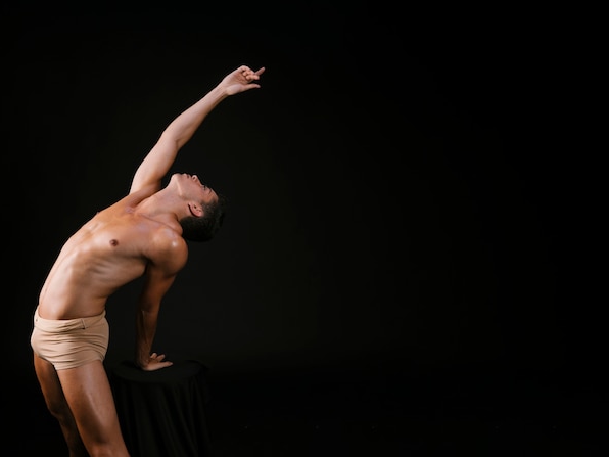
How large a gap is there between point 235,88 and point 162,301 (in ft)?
6.88

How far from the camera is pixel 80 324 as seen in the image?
12.2ft

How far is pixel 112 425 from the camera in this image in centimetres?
370

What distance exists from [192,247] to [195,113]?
182 cm

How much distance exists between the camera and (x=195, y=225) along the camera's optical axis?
3971 mm

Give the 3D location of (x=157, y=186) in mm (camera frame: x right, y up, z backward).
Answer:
(-729, 208, -4196)

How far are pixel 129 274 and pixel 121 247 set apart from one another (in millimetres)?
140

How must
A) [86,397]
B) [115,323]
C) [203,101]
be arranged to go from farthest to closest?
[115,323] > [203,101] > [86,397]

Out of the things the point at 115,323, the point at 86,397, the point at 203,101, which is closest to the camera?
the point at 86,397

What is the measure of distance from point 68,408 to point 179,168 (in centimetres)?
218

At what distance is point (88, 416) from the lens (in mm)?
3659

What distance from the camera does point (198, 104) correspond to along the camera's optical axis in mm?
4301

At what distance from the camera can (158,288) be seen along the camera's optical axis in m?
3.85

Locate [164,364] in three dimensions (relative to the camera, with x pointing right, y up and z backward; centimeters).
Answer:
(-68, -65, -407)

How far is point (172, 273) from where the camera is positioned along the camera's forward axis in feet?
12.5

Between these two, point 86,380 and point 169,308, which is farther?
point 169,308

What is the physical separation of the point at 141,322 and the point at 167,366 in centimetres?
29

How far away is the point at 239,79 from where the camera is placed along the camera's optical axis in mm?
4387

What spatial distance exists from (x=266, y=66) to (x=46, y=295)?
2.59m

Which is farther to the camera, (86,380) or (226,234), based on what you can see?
(226,234)

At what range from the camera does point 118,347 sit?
18.8 feet

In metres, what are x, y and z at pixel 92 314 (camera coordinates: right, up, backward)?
(-0.95, -0.38, -3.76)

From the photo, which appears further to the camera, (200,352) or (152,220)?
(200,352)
